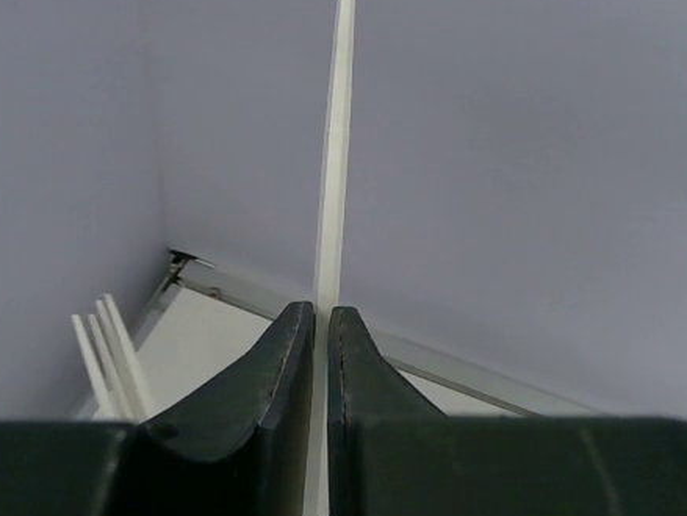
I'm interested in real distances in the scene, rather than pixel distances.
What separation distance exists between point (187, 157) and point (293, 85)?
12.0cm

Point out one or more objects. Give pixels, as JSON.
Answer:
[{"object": "pale chopstick", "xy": [337, 99]}]

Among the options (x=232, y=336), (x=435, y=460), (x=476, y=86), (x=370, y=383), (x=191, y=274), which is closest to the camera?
(x=435, y=460)

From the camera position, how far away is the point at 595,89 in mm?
306

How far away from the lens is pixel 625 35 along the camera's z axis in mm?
283

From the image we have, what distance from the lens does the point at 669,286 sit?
1.235ft

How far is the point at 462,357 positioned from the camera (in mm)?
490

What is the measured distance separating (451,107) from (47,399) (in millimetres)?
330

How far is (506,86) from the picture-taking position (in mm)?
322

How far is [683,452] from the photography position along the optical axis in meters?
0.032

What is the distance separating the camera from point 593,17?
28.3 cm

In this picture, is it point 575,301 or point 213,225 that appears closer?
point 575,301

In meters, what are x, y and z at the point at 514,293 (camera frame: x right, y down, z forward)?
(0.119, 0.025, 0.426)

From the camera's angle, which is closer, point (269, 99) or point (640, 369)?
point (269, 99)

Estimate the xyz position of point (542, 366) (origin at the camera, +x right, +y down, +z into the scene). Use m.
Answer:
(0.152, 0.083, 0.468)

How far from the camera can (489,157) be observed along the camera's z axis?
0.357 meters

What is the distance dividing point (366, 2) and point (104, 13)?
0.153 m

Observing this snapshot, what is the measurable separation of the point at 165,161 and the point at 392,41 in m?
0.213
